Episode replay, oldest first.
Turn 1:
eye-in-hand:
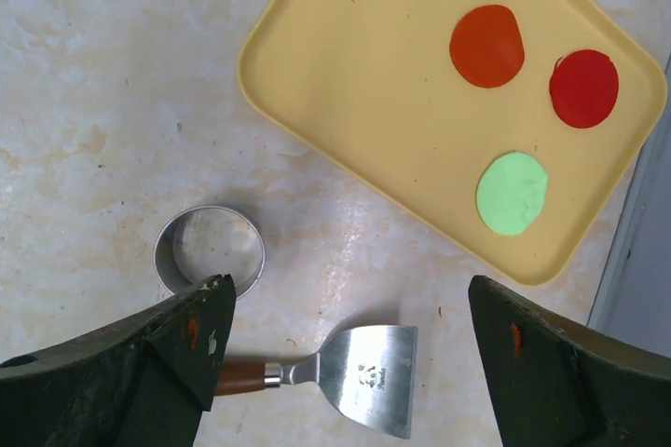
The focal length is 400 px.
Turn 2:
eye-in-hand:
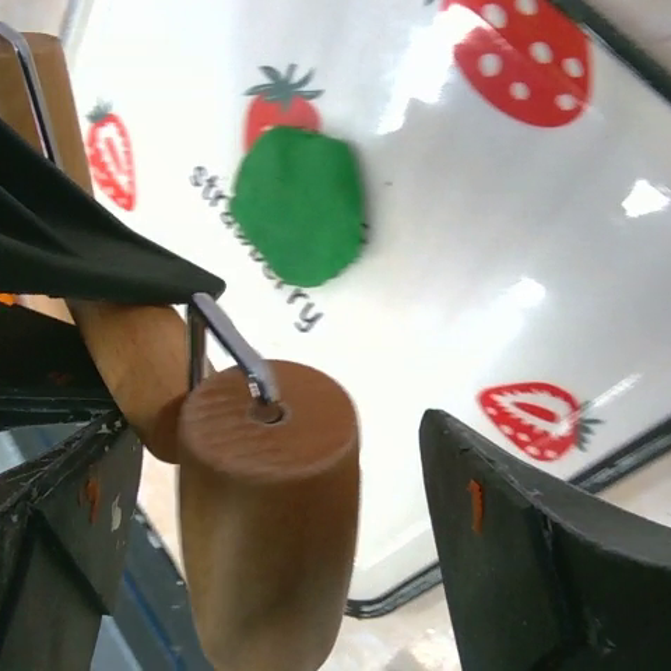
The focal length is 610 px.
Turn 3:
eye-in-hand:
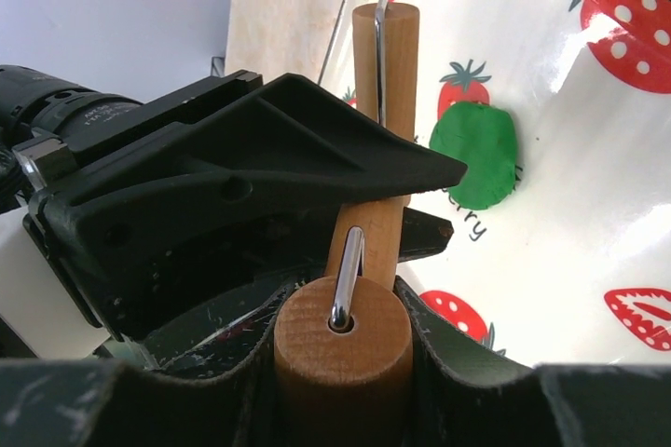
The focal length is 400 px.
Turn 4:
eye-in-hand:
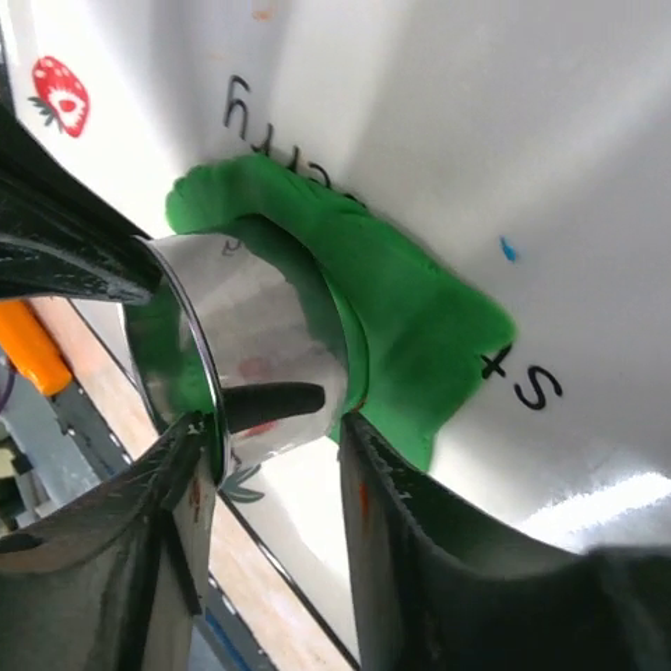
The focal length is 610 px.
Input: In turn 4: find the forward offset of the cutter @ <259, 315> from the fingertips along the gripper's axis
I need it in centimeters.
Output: roughly 1.4 cm
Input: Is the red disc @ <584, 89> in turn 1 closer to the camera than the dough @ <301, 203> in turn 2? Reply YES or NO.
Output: NO
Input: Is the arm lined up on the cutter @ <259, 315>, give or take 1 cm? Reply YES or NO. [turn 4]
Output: NO
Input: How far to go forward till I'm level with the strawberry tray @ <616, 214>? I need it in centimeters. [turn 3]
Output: roughly 5.5 cm
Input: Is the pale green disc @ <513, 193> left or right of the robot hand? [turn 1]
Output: right
